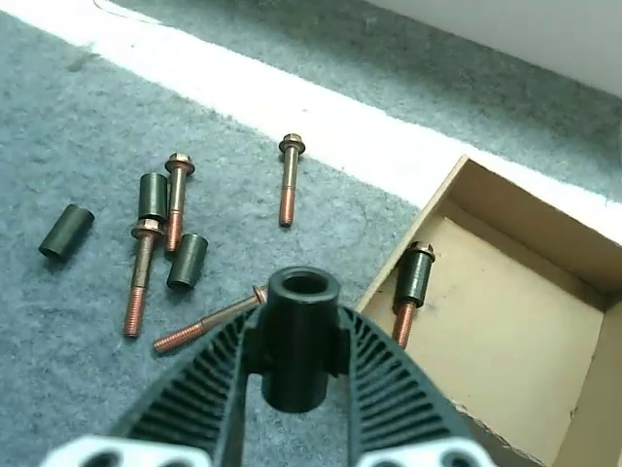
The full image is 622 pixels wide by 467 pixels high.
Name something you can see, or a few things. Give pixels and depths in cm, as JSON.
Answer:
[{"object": "box", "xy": [505, 321], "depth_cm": 29.6}, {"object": "dark sleeve", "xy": [298, 336], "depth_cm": 10.7}]

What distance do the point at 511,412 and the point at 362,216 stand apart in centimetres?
15.8

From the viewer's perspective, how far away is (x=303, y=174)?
334mm

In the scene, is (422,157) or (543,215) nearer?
(543,215)

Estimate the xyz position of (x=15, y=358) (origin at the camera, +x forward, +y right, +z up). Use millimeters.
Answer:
(245, -172, -70)

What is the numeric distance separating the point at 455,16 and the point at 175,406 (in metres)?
0.457

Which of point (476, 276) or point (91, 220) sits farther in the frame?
point (476, 276)

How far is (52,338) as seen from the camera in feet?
0.831

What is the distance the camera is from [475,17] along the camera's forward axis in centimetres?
42.7

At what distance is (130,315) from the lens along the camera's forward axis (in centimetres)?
25.9

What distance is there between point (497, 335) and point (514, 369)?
2.3cm

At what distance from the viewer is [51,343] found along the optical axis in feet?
0.826

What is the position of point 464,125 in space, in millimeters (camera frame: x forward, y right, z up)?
(385, 124, 95)

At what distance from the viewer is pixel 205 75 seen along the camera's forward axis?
371 mm

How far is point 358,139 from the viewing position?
1.181 ft

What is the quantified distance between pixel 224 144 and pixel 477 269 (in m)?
0.210

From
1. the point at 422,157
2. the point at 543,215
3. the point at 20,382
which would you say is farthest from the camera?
the point at 422,157

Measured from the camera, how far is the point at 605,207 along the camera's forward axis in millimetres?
360
